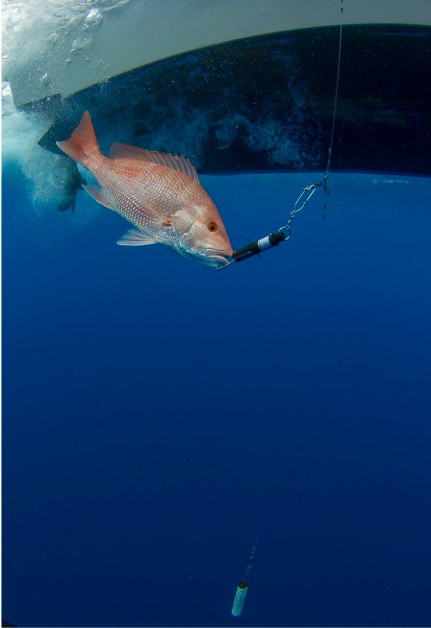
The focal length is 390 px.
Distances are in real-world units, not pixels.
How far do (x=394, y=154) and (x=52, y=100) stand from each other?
5088mm

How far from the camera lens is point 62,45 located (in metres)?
5.26

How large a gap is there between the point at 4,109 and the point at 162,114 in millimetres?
4136

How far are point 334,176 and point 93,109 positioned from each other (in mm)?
7179

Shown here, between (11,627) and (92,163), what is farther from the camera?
(11,627)

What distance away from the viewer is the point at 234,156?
635cm

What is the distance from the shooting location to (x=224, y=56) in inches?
176

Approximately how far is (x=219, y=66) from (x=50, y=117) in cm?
317

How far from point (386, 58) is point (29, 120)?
19.3 ft

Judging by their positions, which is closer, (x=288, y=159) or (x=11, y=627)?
(x=11, y=627)

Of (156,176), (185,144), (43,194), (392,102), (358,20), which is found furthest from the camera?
(43,194)

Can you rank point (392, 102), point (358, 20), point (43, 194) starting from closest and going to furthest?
point (358, 20) < point (392, 102) < point (43, 194)

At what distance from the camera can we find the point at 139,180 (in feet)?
7.95

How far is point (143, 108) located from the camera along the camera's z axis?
18.1 feet

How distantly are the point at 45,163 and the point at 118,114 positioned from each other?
3.47 m

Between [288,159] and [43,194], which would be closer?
[288,159]

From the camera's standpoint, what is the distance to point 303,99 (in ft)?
16.3

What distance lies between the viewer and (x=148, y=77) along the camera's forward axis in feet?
15.9

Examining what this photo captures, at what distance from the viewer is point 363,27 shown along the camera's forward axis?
396cm

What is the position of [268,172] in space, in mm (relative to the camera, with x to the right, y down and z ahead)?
(988, -2624, 7328)

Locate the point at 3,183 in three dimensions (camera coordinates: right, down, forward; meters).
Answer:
(-7.56, -4.65, 14.07)

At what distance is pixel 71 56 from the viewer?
203 inches

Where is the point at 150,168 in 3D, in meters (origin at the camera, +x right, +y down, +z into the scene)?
(-0.40, -0.89, 2.42)
